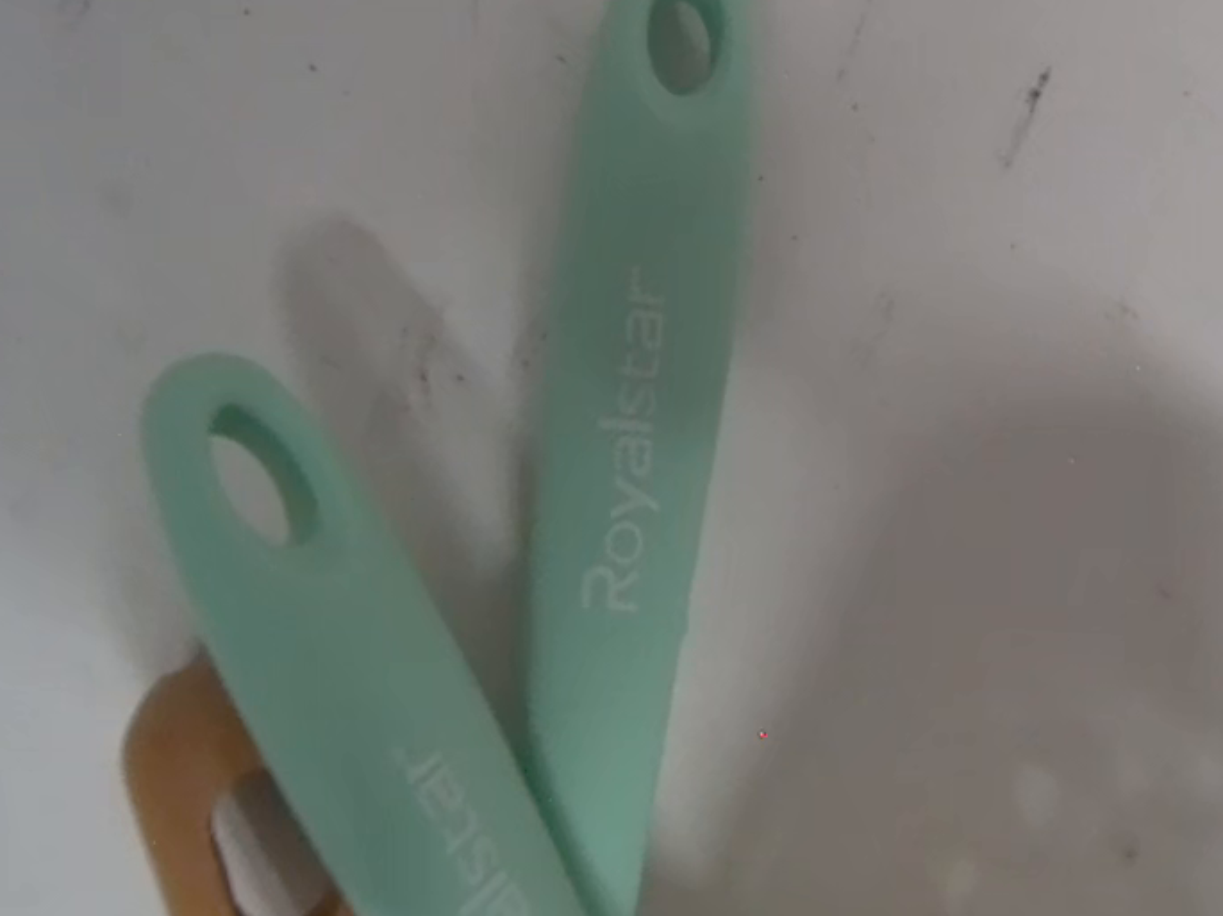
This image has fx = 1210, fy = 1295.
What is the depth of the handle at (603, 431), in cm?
13.6
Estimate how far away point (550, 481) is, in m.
0.14
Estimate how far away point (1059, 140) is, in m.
0.16
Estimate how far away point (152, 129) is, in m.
0.13
